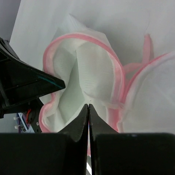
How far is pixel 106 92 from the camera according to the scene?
0.200m

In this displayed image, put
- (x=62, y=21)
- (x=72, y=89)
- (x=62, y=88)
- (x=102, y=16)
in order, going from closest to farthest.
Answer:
(x=62, y=88)
(x=102, y=16)
(x=72, y=89)
(x=62, y=21)

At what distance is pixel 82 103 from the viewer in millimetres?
256

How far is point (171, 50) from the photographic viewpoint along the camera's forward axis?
168 mm

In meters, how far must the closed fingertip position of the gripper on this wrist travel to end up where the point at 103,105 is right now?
0.050

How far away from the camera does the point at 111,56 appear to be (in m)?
0.183

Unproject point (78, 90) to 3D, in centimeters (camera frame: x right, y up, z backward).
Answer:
(-1.7, -0.6, -26.5)

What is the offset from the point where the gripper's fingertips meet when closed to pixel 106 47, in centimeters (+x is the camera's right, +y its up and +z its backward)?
(2.3, 7.2, -3.1)

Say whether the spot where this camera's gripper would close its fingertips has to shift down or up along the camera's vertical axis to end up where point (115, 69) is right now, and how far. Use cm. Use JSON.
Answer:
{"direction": "up", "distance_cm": 4.5}

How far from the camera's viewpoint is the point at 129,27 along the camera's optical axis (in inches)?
8.09

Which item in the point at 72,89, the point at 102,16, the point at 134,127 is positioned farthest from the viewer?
the point at 72,89

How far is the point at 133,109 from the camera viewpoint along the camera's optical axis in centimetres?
19.5

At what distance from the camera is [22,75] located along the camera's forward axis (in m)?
0.198

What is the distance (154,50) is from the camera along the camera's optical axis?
181 millimetres

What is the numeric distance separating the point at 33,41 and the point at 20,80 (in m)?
0.242

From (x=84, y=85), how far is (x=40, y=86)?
64 millimetres

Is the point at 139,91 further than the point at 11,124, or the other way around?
the point at 11,124

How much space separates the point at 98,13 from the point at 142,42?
102 millimetres

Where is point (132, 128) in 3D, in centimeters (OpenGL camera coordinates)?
(6.2, -5.6, -19.3)

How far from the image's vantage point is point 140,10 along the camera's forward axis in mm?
195

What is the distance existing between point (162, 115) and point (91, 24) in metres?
0.190

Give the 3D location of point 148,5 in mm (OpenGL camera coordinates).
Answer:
(82, 110, -189)

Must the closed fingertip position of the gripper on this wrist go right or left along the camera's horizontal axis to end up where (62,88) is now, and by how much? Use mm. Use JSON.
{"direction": "left", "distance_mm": 39}

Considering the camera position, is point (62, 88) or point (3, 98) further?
point (62, 88)

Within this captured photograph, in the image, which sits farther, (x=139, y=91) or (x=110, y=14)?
(x=110, y=14)

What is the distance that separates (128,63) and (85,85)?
2.73 inches

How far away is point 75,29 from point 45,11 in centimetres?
19.8
